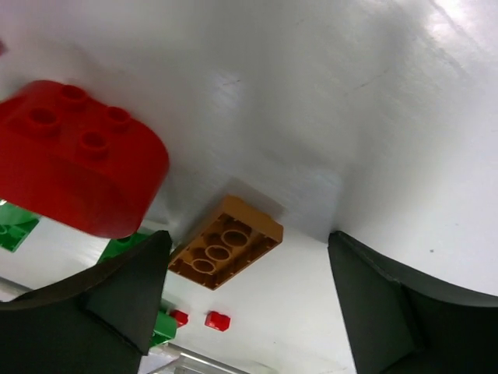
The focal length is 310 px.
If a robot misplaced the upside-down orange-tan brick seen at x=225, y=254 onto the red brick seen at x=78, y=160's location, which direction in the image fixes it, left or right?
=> right
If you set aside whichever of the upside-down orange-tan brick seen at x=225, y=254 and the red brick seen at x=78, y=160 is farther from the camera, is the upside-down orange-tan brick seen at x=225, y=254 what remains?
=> no
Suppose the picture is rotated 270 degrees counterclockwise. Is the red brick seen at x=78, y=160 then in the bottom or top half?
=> top
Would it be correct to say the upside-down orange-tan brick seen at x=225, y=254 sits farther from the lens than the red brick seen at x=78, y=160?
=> yes
